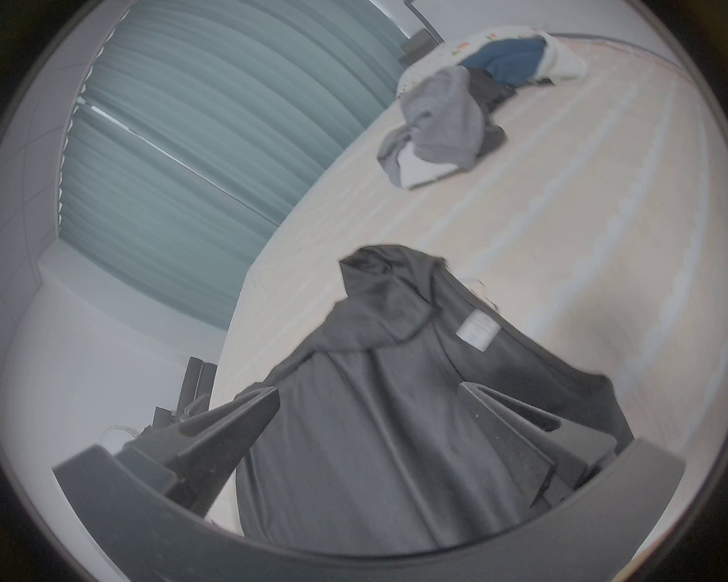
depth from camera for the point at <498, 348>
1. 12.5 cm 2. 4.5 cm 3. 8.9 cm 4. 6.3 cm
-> 1. 12.5 cm
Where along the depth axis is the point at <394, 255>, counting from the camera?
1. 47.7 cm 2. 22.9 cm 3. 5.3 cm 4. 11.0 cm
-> 2. 22.9 cm
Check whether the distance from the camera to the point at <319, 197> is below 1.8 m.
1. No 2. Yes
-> 2. Yes
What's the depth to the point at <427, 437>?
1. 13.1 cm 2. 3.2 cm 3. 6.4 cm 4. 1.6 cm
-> 1. 13.1 cm
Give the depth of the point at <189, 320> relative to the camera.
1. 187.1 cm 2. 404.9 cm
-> 1. 187.1 cm
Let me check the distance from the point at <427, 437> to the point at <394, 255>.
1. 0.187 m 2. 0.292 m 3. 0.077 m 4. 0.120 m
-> 1. 0.187 m
